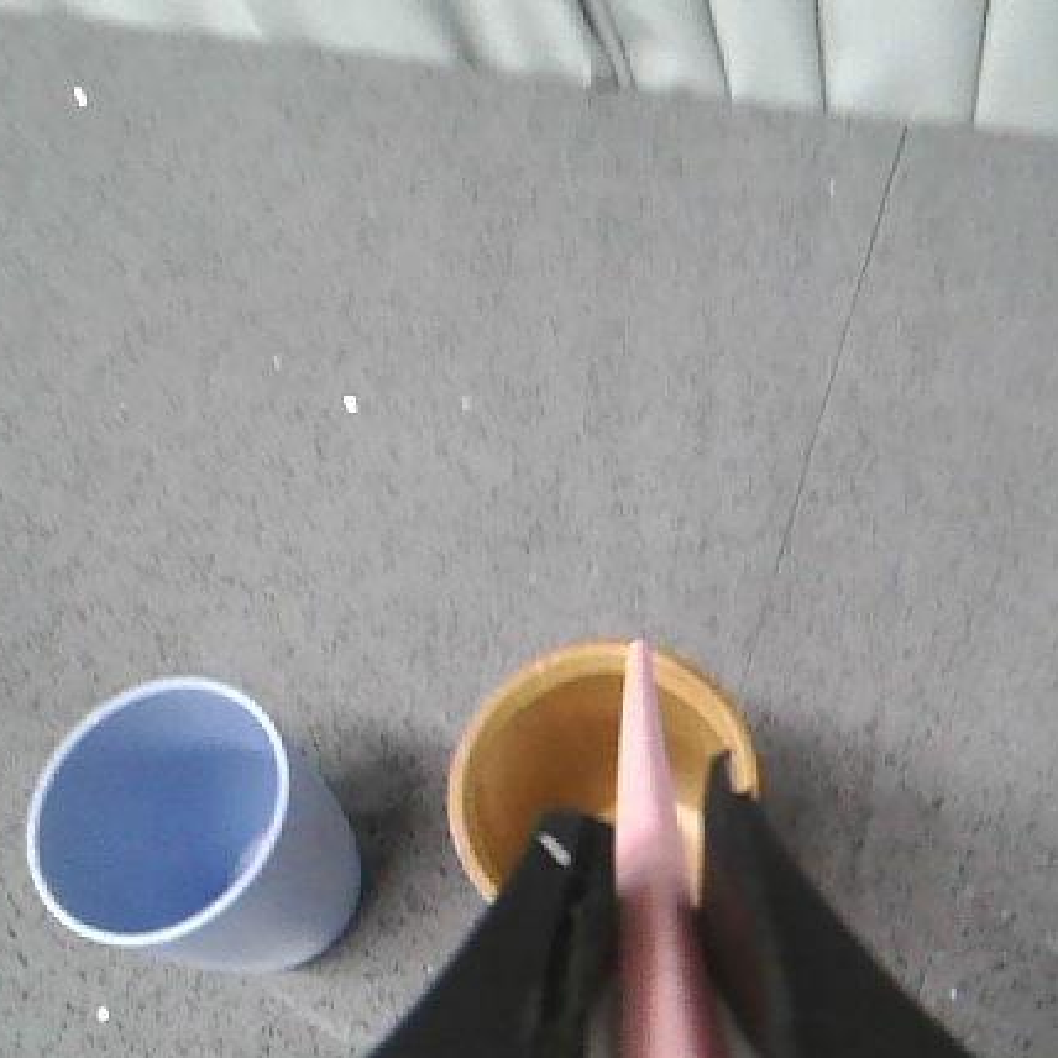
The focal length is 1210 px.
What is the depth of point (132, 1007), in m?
0.434
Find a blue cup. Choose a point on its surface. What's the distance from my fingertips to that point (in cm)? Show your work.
Where the fingertips would meet: pixel (661, 898), depth ≈ 11.7 cm
Blue cup: pixel (189, 841), depth ≈ 42.3 cm
Ahead = object depth - fingertip depth = 42.3 - 11.7 = 30.6 cm
Right of the fingertips ≈ -15.5 cm
Down from the fingertips ≈ 6.4 cm
Total distance = sqrt(ahead^2 + right^2 + down^2) = sqrt(30.6^2 + (-15.5)^2 + 6.4^2) = 34.9 cm
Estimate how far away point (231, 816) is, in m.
0.438
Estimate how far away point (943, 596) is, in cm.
47.1
